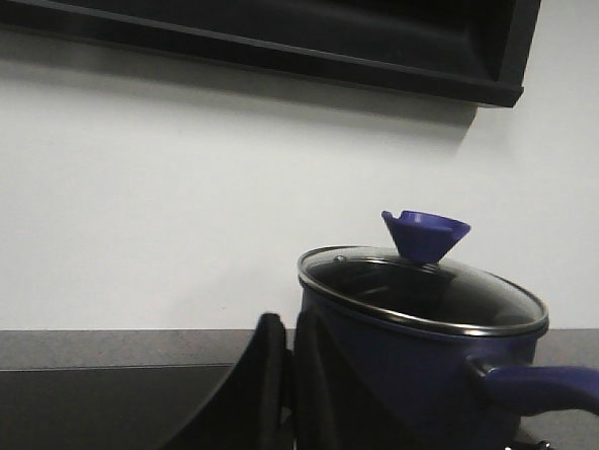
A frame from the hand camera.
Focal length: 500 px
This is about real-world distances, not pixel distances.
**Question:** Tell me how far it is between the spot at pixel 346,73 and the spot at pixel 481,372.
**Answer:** 34.3 cm or so.

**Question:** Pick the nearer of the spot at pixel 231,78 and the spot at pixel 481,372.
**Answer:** The spot at pixel 481,372 is in front.

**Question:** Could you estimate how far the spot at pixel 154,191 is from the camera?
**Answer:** About 54.4 cm from the camera.

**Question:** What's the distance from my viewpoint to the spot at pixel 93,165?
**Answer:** 52.0 cm from the camera.

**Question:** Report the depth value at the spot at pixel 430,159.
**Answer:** It's about 63.9 cm away.

